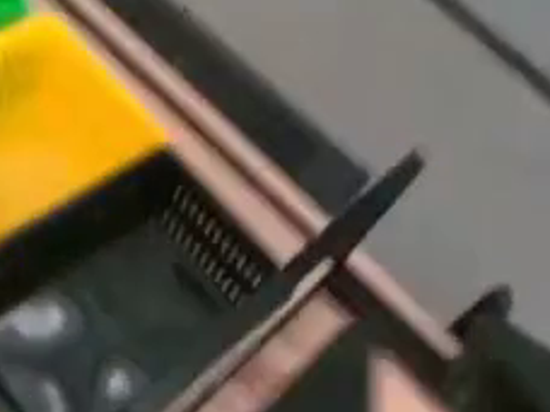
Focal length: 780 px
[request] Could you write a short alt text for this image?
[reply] Blurry close-up of yellow and black containers beside pinkish-tan strips, with dark gripper parts over a grey surface.
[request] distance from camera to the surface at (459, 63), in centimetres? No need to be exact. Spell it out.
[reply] One hundred ninety-seven centimetres
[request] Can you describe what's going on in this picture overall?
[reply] A blurry, tilted view shows a yellow container and a black one side by side on the left, with shiny rounded things in the black one. Pale pinkish-tan strips run diagonally past them, with dark gripper-like parts at the lower right. Behind it all is a plain grey surface crossed by a dark line.
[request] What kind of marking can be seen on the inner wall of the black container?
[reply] It has rows of short, light-coloured parallel slots or bars.
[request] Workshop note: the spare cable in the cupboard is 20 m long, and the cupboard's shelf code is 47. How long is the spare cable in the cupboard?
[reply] 20 m
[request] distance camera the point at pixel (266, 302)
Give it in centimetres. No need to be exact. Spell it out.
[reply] Thirty-five centimetres
